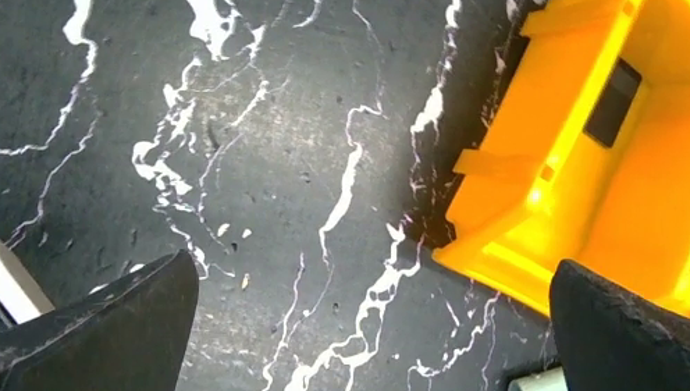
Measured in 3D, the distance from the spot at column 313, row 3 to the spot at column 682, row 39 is 198mm.
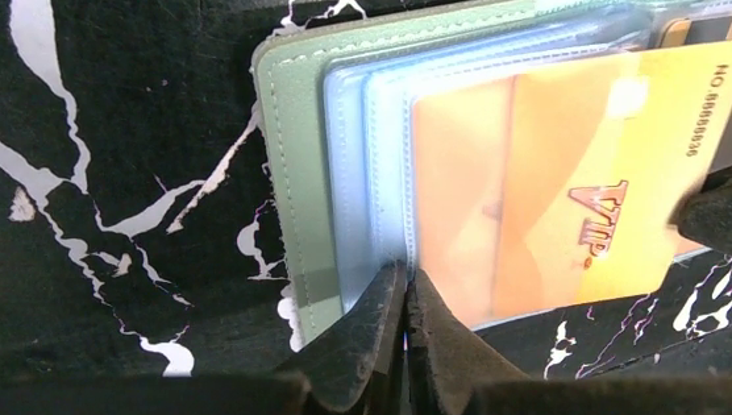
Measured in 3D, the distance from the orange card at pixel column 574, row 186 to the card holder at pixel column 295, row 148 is 69mm.
